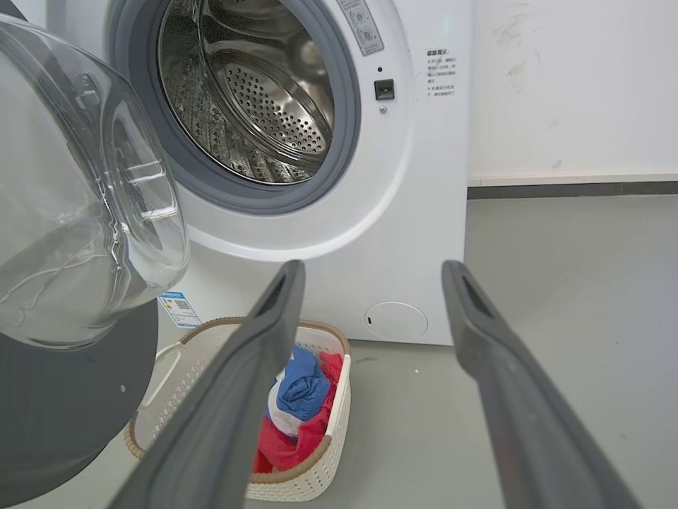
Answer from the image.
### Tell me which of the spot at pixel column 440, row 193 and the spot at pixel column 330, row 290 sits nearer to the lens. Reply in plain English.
The spot at pixel column 440, row 193 is in front.

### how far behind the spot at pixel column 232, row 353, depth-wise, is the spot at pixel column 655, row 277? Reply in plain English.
It's 61.4 centimetres deeper.

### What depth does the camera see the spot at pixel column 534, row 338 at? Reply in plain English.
Estimated at 64.1 centimetres.

